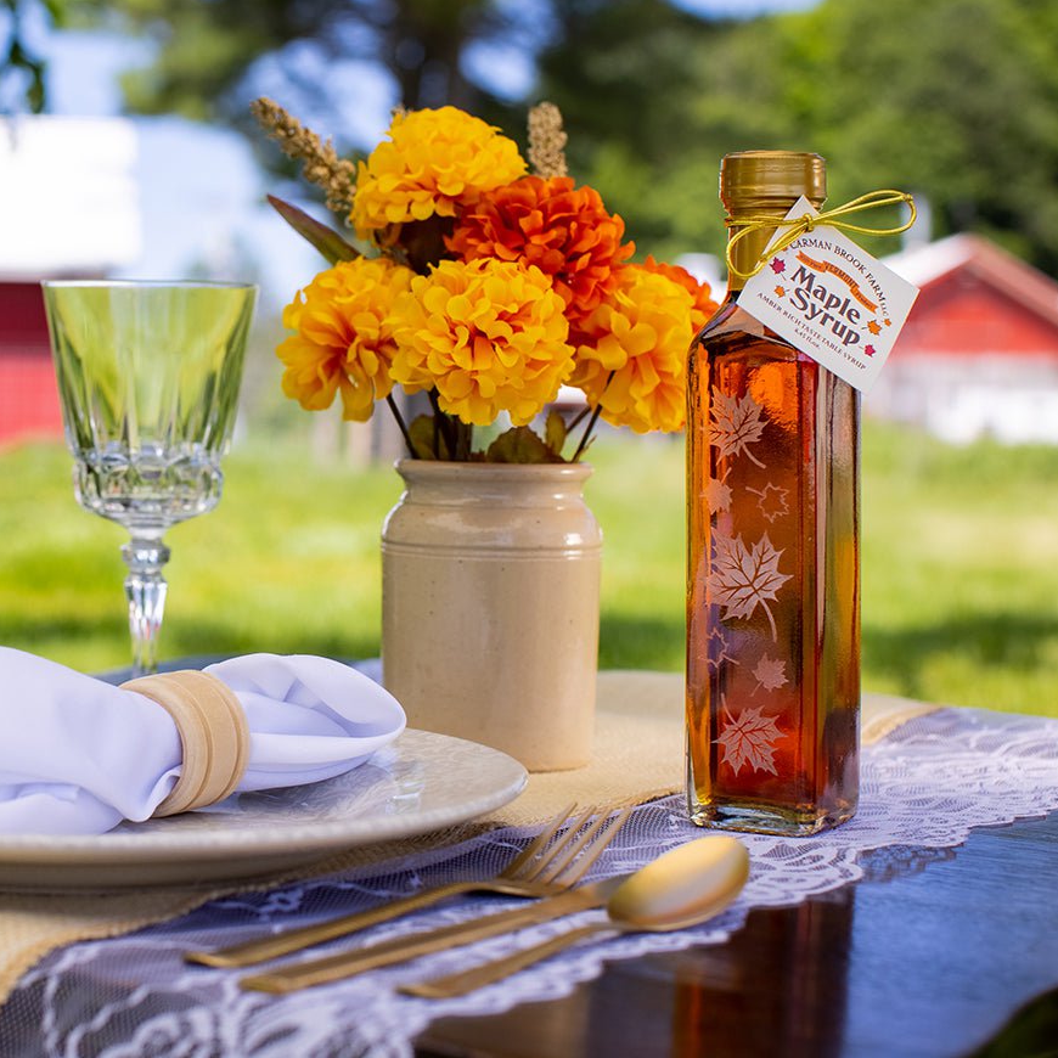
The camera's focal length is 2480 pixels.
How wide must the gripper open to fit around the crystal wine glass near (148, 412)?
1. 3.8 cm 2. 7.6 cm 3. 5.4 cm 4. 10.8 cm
2.
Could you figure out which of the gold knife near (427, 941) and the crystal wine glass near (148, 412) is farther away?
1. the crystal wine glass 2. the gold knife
1.
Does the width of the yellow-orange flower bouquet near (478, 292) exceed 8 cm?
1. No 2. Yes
2.
